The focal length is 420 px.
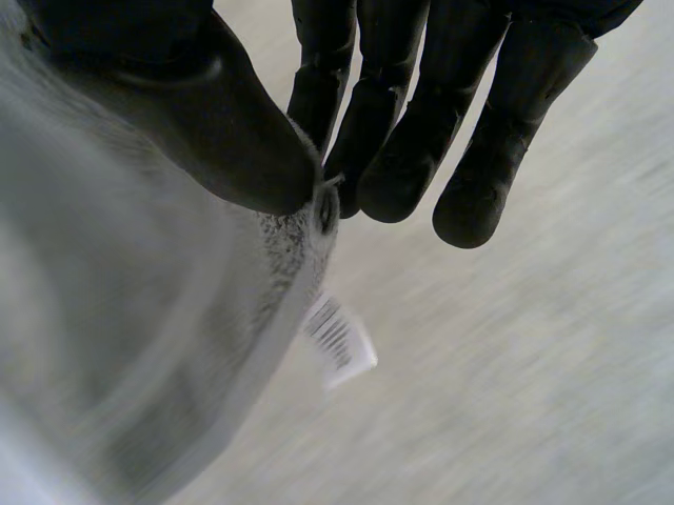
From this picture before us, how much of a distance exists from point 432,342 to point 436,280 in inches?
3.15

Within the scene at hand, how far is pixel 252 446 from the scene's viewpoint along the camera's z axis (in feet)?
1.764

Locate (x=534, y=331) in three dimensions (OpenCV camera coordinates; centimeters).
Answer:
(25.2, 10.4, 51.7)

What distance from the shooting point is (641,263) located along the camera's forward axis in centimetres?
50.2

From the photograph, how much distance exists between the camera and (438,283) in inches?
21.15

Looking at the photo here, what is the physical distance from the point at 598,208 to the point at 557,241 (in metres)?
0.064

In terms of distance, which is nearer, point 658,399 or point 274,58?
point 658,399

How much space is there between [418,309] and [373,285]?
2.60 inches

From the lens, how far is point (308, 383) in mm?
543

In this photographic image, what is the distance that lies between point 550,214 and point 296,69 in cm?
41.3

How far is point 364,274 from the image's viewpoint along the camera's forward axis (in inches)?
21.66

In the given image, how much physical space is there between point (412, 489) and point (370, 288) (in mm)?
256

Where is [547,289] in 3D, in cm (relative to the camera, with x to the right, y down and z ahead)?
(26.9, 5.1, 51.9)

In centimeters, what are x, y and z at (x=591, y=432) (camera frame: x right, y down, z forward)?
(31.1, 22.2, 49.5)

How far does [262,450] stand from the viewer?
0.536 m

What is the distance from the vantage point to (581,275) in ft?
1.685

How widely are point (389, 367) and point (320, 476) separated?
0.536 feet

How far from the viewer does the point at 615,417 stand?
19.36 inches

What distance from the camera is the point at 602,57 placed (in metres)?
0.527
